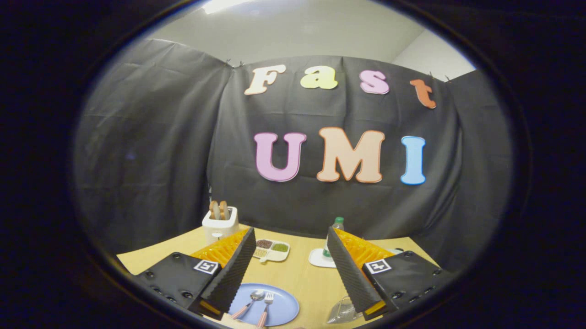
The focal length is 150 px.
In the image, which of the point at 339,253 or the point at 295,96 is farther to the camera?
the point at 295,96

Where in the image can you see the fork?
(264,316)

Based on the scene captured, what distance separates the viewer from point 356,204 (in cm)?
71.1

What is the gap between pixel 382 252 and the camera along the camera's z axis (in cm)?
8.0

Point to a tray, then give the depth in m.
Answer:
(273,250), 0.534 m

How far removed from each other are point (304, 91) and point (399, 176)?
2.539 ft

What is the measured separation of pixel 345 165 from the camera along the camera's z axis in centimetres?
73.2

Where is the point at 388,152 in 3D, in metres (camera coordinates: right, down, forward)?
(0.478, -0.109, 0.671)

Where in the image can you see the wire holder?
(342, 311)

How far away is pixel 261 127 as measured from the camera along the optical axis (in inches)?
33.67

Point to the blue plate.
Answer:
(284, 308)

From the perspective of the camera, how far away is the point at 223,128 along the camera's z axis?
2.989 feet

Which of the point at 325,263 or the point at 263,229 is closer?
the point at 325,263

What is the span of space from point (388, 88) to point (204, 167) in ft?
4.525

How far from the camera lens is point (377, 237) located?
666 millimetres

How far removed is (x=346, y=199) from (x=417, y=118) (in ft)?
2.314

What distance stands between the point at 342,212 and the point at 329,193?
139mm

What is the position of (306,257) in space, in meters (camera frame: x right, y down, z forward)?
(0.043, 0.407, 0.511)

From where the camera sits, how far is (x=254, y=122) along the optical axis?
2.851 feet

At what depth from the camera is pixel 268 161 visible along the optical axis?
83.2 cm

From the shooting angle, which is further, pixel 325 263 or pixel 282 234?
pixel 282 234
